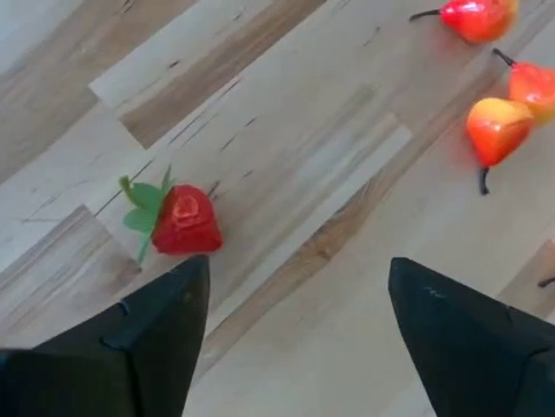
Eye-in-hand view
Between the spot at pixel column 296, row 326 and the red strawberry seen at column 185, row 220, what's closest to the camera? the red strawberry seen at column 185, row 220
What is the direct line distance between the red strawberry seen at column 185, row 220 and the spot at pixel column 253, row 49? 4.0 inches
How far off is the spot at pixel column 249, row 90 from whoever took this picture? 7.7 inches
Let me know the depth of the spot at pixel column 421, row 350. 3.5 inches
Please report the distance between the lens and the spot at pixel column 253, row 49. 7.8 inches
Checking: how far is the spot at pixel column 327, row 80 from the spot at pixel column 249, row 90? 1.7 inches
